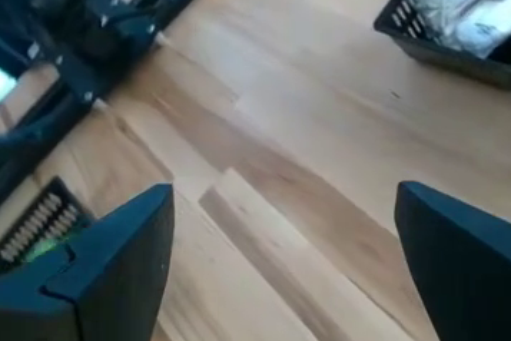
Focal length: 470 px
The left-right offset of the black tray at pixel (503, 69) with respect to the end effector is 150 millimetres to the right.
In camera coordinates, the black tray at pixel (503, 69) has a depth of 293 millimetres.
